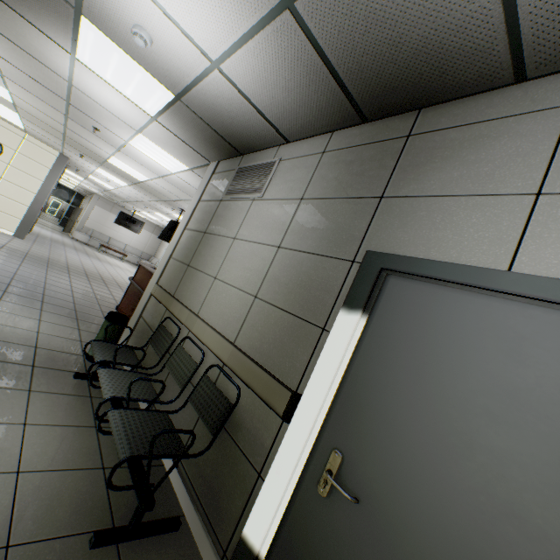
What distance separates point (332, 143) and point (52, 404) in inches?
135

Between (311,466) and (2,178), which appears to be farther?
(2,178)

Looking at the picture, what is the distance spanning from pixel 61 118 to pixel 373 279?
24.6 feet

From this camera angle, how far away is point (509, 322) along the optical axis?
1.17 metres

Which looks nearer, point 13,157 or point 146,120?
point 146,120

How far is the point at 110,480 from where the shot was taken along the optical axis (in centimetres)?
159

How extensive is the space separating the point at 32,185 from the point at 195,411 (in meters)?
11.5

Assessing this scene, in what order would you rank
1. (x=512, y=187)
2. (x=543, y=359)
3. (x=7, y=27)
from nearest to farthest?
(x=543, y=359) < (x=512, y=187) < (x=7, y=27)

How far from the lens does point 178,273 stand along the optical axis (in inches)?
151

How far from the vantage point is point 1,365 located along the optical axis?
2.69 m

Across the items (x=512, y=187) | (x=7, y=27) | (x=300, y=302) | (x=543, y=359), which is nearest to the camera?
(x=543, y=359)

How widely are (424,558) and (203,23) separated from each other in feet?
10.9

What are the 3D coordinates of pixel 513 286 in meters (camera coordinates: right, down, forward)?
(1.00, 0.03, 1.20)

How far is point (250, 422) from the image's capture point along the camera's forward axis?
194 cm

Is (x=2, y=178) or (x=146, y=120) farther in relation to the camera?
(x=2, y=178)

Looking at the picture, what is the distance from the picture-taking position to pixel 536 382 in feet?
3.43

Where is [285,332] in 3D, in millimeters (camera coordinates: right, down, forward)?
(41, 386, 2039)

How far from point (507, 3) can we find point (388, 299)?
146 centimetres

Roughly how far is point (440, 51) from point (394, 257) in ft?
3.83

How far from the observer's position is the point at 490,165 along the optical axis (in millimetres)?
1489

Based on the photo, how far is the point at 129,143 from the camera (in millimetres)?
5555

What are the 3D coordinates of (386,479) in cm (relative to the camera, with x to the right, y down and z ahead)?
(48, 90, 125)

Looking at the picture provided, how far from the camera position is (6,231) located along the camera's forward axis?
31.0 ft
